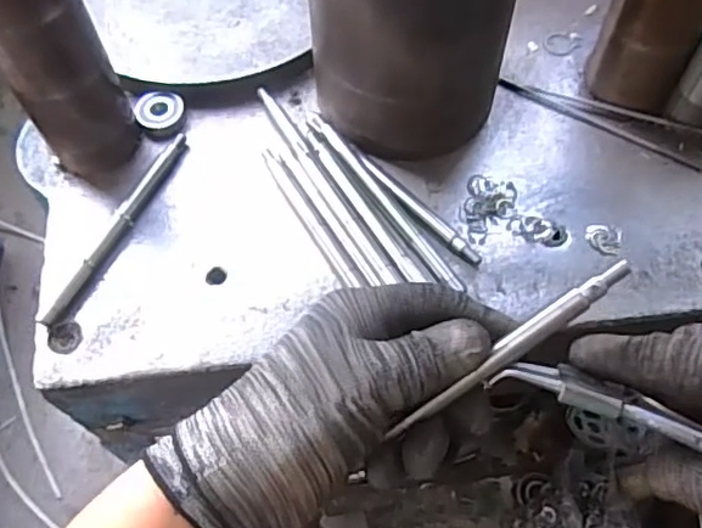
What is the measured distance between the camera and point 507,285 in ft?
1.47

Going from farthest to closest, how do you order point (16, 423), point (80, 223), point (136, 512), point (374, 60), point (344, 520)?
point (16, 423) > point (344, 520) > point (80, 223) > point (374, 60) > point (136, 512)

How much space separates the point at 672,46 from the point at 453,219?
0.594ft

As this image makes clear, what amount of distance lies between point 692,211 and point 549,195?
0.10 meters

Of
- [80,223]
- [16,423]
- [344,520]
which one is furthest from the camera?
[16,423]

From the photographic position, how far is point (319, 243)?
1.510 feet

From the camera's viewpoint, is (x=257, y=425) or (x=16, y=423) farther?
(x=16, y=423)

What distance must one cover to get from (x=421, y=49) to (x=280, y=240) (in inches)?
6.03

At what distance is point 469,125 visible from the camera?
1.615 ft

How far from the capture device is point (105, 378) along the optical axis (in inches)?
16.72

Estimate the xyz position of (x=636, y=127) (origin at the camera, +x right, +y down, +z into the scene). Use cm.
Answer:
(20.5, -9.8, 50.3)

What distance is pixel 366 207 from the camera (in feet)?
1.50

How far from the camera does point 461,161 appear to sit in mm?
497

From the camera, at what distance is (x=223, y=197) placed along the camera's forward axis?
0.49 m

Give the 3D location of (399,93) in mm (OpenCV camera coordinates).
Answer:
(30, -107, 438)

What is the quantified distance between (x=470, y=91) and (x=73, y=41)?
9.84 inches

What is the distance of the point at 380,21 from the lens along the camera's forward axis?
1.294ft

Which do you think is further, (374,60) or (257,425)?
(374,60)

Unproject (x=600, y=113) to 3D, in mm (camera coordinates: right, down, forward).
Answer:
(182, -110, 512)

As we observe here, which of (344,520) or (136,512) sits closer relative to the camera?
(136,512)

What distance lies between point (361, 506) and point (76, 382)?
0.45 meters

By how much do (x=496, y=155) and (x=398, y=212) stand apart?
93 millimetres

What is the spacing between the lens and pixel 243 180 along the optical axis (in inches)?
19.32
